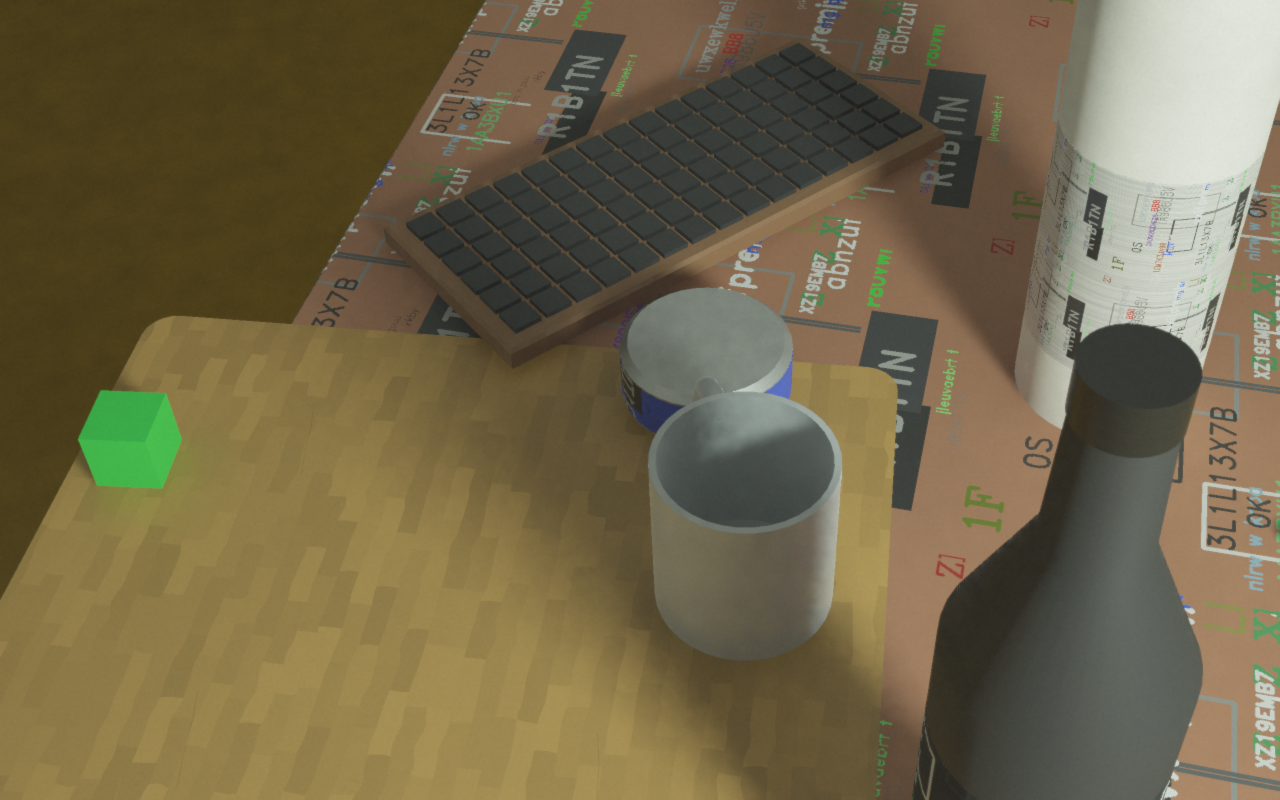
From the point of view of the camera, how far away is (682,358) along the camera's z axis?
0.787 meters

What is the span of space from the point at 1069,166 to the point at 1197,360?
32.7 centimetres

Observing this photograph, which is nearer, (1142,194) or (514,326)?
(1142,194)

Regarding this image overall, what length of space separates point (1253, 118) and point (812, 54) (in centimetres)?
38.1

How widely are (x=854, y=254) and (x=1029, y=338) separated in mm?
136

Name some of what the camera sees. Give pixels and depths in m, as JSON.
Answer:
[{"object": "block", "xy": [130, 439], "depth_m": 0.766}, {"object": "can", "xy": [700, 348], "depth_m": 0.792}]

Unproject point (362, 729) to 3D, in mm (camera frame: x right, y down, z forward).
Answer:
(-117, 139, 686)

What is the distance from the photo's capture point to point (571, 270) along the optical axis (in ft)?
2.836

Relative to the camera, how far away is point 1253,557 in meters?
0.733

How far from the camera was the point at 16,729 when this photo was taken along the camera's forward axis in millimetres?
692

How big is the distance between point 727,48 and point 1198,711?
0.536m

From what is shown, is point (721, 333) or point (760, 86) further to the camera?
point (760, 86)

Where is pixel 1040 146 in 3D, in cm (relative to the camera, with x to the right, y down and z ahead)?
(23.4, -14.8, 95.4)

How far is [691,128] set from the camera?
0.950 metres

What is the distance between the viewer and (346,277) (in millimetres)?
894

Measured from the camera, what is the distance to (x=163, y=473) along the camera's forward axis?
2.586ft

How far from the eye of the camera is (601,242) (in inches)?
34.77

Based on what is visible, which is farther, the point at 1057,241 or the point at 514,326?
the point at 514,326
